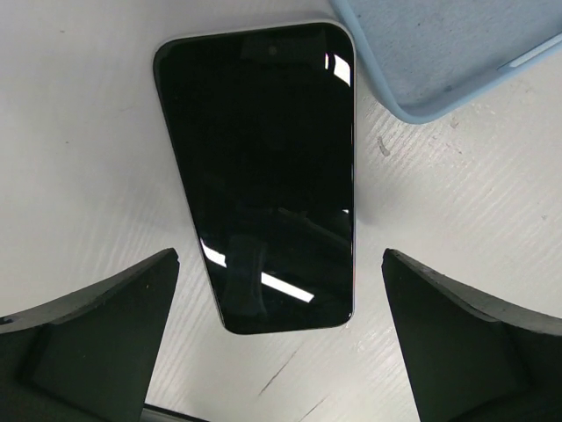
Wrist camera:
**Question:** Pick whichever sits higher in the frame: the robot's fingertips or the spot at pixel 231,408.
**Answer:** The robot's fingertips

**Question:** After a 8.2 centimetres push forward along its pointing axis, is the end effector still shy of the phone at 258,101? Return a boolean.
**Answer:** False

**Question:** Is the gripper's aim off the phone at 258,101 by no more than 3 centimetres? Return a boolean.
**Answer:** False

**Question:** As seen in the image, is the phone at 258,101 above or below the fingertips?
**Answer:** Above

